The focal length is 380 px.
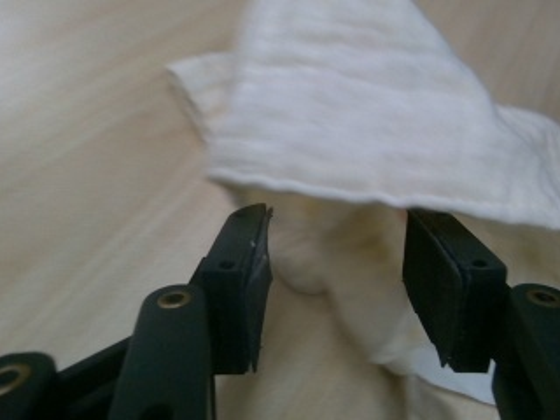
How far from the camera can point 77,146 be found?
5.93 inches

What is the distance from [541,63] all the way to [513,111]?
0.077m

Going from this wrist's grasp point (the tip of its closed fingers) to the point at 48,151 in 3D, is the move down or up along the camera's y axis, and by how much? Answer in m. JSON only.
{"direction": "up", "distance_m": 0.030}

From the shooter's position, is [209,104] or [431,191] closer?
[431,191]

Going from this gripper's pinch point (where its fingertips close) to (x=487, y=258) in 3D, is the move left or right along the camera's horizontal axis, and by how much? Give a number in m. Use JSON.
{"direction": "right", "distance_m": 0.025}

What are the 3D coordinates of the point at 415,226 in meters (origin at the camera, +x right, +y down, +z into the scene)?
(0.034, 0.004, 0.094)

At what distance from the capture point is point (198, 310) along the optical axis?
0.218ft

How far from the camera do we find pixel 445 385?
0.126 metres

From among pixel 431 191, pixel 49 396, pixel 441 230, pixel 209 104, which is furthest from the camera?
pixel 209 104

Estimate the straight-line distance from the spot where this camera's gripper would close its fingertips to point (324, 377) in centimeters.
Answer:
4.8

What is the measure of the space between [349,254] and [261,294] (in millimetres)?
48

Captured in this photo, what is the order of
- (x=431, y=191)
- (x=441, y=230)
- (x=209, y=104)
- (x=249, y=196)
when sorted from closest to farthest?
(x=441, y=230)
(x=431, y=191)
(x=249, y=196)
(x=209, y=104)

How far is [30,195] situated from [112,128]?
40 millimetres

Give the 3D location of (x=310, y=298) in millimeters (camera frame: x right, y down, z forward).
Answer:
(11, 32, 135)

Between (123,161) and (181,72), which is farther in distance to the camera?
(181,72)

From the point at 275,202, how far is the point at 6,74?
127 mm

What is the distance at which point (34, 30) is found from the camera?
0.582 feet

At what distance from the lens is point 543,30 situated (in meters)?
0.266

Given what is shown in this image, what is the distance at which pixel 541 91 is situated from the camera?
22.6 cm

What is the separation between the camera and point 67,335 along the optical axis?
0.385ft

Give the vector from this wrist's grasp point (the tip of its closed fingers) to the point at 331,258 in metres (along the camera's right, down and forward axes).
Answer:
(0.002, 0.009, 0.017)

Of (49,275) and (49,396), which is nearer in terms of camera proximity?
(49,396)

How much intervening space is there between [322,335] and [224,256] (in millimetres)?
67

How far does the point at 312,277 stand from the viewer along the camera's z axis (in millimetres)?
132

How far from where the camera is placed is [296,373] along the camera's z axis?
4.81 inches

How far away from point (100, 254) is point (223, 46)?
121 millimetres

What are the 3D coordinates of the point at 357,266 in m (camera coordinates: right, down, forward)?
(0.026, 0.019, 0.126)
